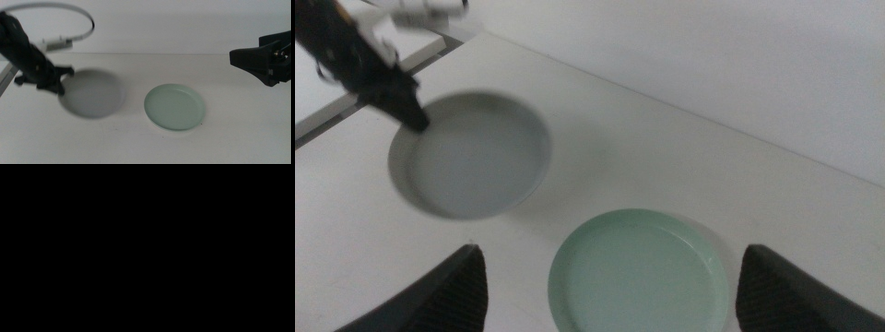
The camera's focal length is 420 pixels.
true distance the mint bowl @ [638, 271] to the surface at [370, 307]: 30 cm
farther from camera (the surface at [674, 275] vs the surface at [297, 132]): the surface at [297, 132]
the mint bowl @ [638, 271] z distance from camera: 47 cm
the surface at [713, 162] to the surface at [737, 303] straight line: 47 cm
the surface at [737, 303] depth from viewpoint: 12 cm
